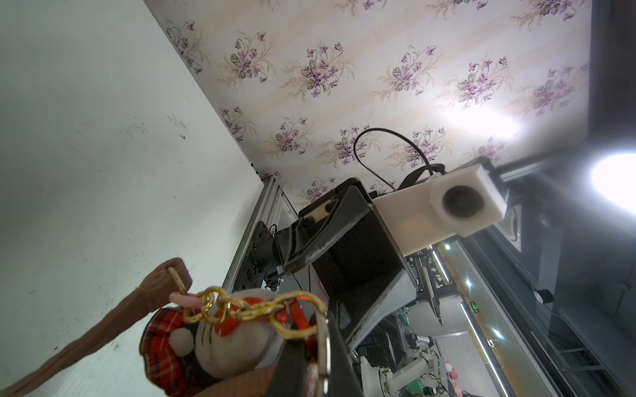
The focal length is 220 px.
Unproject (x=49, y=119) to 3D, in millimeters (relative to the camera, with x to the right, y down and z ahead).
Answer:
(-317, -86, 266)

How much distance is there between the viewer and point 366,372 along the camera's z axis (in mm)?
928

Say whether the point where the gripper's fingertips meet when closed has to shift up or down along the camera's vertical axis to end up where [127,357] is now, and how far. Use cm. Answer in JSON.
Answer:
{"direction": "down", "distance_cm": 12.9}

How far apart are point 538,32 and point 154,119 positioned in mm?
917

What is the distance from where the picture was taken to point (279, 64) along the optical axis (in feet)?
2.048

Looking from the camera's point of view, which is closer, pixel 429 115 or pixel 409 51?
pixel 409 51

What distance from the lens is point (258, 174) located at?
780 millimetres

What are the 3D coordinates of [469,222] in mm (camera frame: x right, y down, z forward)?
(103, 16, 148)

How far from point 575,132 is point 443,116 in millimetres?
421

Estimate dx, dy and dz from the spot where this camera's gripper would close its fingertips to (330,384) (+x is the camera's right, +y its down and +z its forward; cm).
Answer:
(0.4, -0.3, -3.5)

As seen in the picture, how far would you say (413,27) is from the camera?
1.880 feet

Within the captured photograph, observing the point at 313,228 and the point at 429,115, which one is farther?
the point at 429,115

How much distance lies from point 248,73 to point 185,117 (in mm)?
247

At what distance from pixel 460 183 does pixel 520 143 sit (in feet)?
2.676

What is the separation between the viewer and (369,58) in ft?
2.006

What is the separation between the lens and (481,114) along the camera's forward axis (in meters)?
0.671

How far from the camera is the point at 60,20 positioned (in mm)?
313

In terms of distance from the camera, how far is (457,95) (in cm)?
64.9

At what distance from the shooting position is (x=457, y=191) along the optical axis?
0.150 meters

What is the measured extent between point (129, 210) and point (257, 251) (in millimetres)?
271

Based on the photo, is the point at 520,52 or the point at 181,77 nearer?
the point at 181,77

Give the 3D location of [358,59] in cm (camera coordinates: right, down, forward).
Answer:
(12.2, -35.2, 61.3)

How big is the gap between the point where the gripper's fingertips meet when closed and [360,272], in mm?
99

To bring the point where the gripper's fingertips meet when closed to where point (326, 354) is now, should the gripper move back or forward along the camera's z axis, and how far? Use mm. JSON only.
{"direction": "back", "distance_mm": 25}

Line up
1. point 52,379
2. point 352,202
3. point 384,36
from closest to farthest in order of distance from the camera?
point 352,202, point 52,379, point 384,36

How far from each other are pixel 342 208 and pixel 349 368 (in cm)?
10.0

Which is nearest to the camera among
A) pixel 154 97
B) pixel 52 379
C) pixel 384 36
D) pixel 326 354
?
pixel 326 354
